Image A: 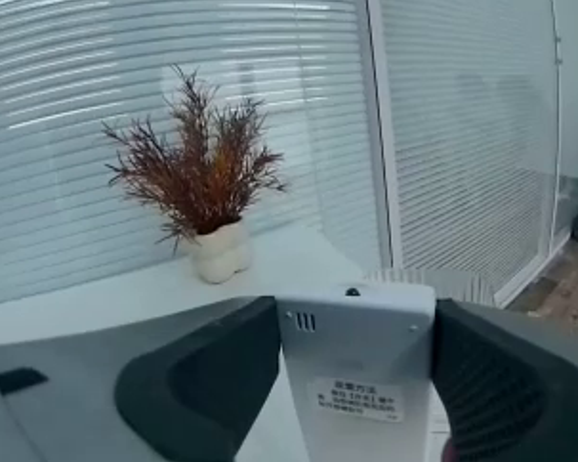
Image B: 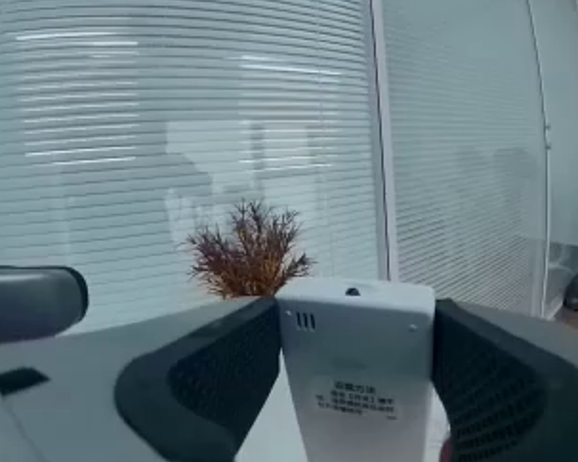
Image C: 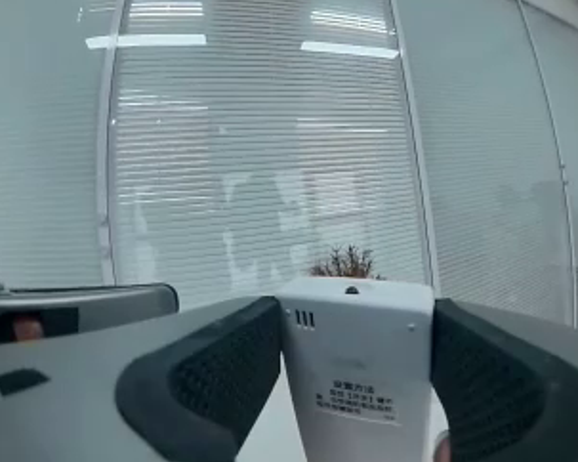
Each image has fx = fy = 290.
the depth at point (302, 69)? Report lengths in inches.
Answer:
36.3
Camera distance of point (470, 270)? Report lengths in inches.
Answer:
41.9
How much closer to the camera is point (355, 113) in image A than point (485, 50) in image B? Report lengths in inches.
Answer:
8.2
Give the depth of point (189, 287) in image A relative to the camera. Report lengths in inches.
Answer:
17.6
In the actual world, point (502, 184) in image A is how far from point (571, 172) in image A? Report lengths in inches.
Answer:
30.1
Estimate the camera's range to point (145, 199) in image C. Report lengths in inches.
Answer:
34.8
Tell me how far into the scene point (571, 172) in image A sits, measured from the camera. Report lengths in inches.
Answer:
40.4
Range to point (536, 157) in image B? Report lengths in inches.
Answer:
38.7
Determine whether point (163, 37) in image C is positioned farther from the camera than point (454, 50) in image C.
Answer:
Nope.
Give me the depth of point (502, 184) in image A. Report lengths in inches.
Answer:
31.7
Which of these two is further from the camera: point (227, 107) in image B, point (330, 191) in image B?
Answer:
point (330, 191) in image B
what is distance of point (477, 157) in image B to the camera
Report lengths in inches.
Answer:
33.0
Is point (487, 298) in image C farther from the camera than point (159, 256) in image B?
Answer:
Yep.
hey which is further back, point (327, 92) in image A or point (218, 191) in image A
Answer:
point (327, 92) in image A
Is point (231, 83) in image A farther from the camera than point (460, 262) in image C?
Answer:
Nope.
